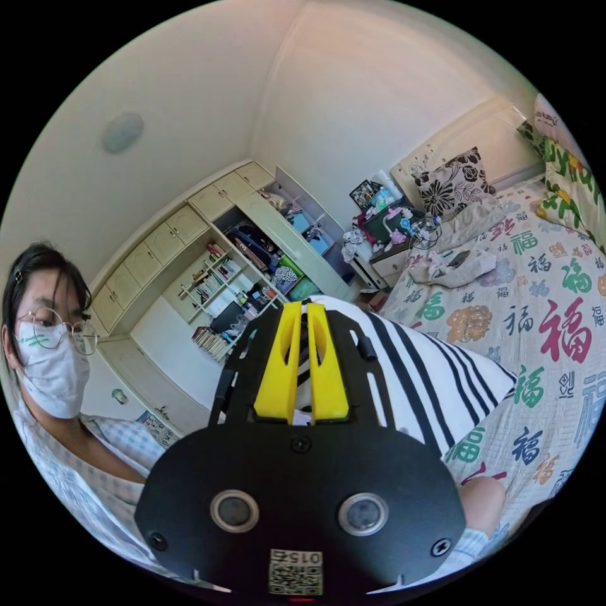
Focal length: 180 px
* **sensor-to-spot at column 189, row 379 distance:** 2.17 m.
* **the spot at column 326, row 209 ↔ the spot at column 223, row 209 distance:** 1.39 m.
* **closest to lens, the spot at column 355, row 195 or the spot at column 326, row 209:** The spot at column 355, row 195.
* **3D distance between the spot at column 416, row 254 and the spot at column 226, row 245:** 2.14 m.
